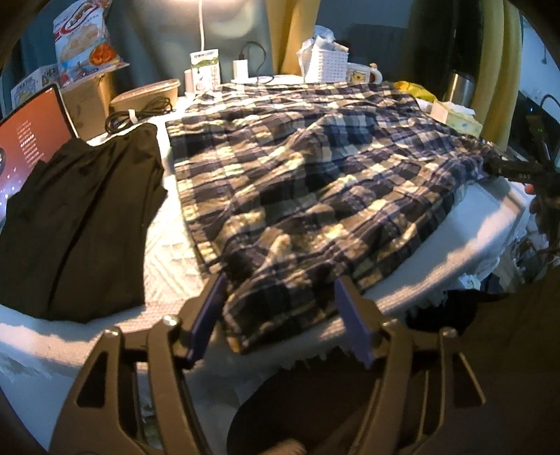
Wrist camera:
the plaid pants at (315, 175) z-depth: 18.1 centimeters.
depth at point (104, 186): 16.0 centimeters.
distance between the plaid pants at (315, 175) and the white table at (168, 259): 13.6 centimeters.
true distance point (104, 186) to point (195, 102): 25.9 centimeters.
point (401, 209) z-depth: 14.4 centimeters.
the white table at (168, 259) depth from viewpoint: 13.6 centimeters.
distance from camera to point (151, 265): 13.2 centimeters.
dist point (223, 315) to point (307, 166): 13.5 centimeters.
